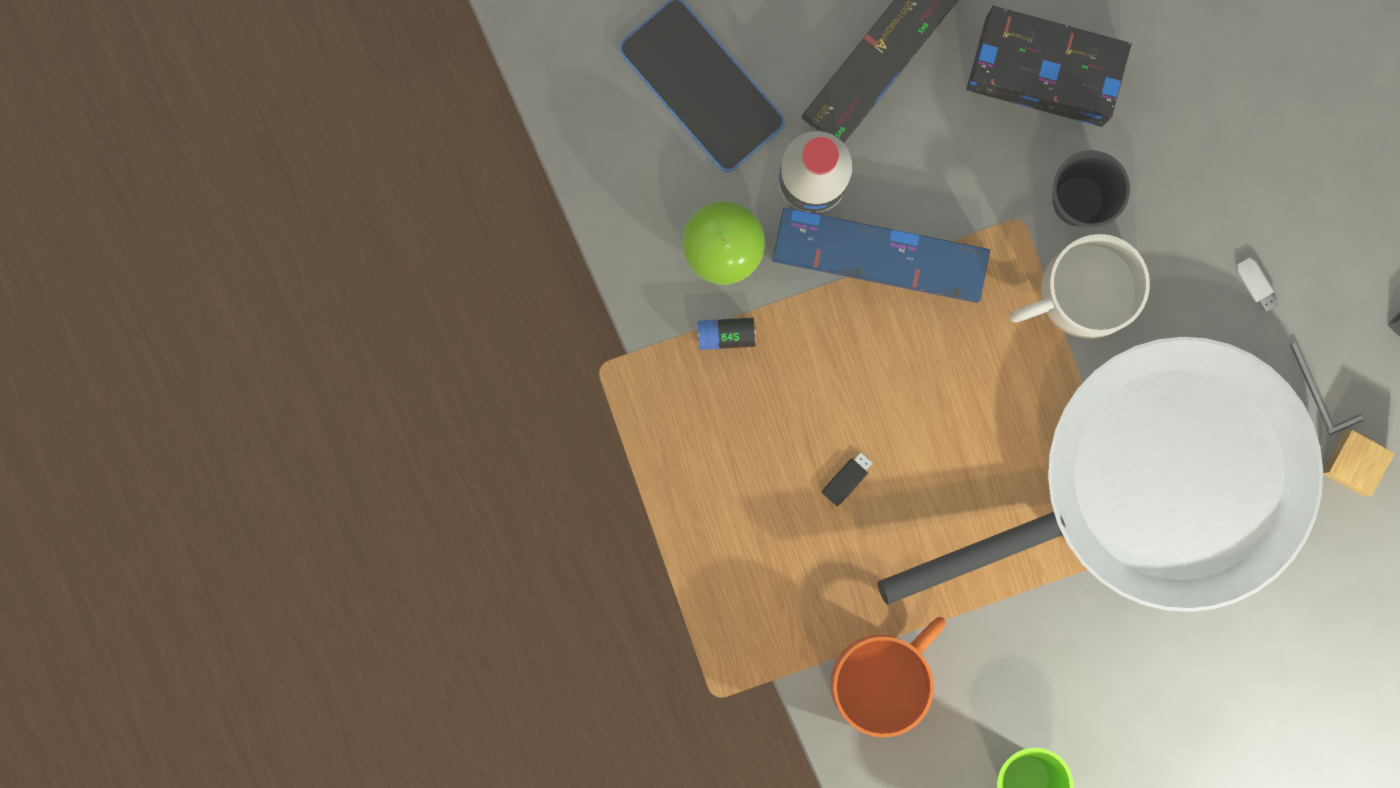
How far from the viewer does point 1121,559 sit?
3230mm

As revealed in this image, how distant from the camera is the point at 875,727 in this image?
3.224m

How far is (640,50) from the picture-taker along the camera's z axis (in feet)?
10.642

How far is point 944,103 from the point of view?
325.0cm

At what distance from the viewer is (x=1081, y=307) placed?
3239mm

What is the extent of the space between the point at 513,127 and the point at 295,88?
0.245 meters

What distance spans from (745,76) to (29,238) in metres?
1.122

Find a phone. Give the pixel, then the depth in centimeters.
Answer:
(701, 85), 324.2 centimeters

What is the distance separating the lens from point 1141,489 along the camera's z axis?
3.232 m

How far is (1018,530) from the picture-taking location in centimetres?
318.6

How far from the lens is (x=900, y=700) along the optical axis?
322.5 centimetres

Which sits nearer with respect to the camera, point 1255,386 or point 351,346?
point 1255,386

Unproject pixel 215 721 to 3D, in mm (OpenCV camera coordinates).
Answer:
(-533, 360, 4020)

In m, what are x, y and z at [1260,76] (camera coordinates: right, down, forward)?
(0.498, -0.282, 3.252)

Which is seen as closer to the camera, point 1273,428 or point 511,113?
point 1273,428

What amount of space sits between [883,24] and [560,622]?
1040 millimetres

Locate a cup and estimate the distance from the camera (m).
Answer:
(1090, 189), 3.243 m

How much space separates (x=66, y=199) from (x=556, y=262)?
546mm

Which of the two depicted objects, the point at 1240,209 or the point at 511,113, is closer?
the point at 1240,209
